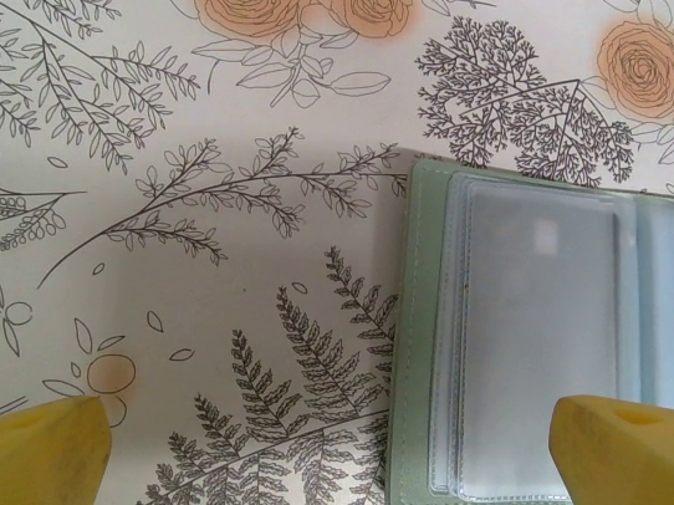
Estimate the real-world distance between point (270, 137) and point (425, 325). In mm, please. Just about 75 millimeters.
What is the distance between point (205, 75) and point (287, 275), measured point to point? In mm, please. Around 68 millimeters.
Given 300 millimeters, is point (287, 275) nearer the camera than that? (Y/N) Y.
